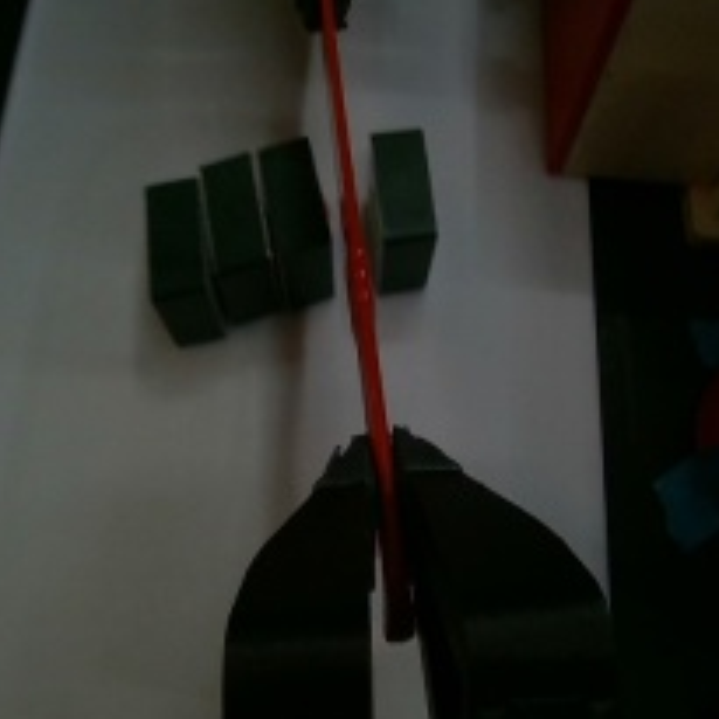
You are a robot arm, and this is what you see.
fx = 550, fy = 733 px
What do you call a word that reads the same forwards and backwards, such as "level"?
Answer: A palindrome
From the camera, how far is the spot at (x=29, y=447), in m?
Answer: Close to 0.22 metres.
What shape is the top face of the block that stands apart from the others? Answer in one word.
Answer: Rectangle
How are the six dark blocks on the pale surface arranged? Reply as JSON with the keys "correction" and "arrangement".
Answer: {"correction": "There are four dark blocks on the pale surface, not six.", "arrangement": "Three are grouped side by side on the left, and one stands apart on the right."}
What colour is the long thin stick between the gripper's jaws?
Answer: Bright red
